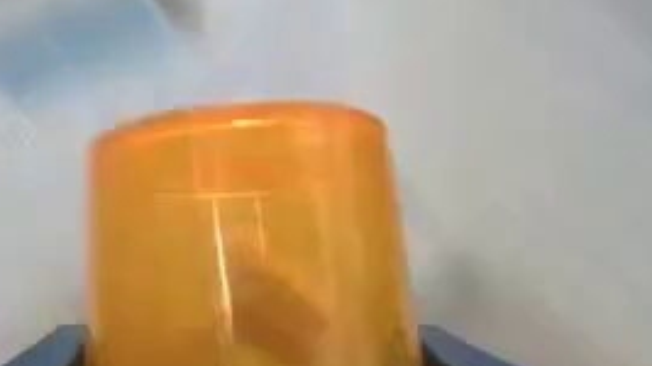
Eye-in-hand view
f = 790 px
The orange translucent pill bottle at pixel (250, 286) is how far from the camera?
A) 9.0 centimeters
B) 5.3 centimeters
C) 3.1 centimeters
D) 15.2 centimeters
A) 9.0 centimeters

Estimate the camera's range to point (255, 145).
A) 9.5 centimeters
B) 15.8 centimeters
A) 9.5 centimeters

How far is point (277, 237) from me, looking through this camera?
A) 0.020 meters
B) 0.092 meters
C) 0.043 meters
B) 0.092 meters

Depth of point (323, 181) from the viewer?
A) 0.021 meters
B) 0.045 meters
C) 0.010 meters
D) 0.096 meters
D) 0.096 meters

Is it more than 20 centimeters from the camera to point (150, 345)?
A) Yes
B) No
B) No

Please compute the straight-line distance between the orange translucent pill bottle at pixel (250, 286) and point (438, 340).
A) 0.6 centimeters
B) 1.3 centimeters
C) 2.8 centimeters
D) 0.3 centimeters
C) 2.8 centimeters

